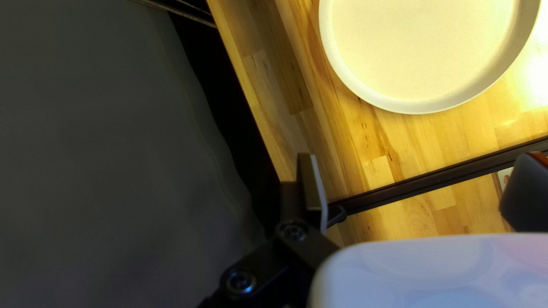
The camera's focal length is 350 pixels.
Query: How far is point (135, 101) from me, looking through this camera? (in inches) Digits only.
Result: 18.5
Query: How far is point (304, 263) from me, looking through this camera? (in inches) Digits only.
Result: 3.6
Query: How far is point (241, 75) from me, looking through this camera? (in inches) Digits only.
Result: 19.0
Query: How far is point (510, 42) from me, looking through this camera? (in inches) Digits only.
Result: 16.7
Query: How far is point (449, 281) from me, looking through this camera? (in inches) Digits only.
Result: 2.7
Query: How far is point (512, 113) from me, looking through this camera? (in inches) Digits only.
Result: 17.9
